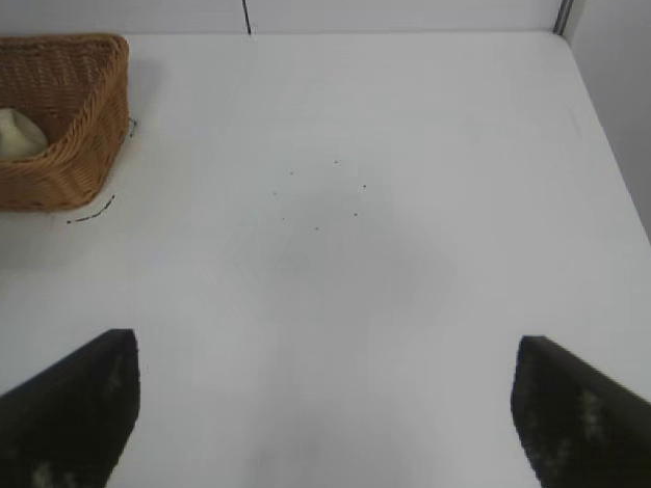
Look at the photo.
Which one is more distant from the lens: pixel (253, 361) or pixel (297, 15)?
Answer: Pixel (297, 15).
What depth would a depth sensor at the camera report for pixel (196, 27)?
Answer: About 27.7 inches.
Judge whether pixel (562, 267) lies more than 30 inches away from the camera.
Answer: No.
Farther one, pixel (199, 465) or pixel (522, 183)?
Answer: Pixel (522, 183).
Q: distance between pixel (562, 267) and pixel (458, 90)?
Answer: About 10.3 inches.
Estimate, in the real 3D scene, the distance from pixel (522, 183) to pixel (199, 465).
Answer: About 14.5 inches.
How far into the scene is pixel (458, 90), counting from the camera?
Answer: About 23.9 inches.
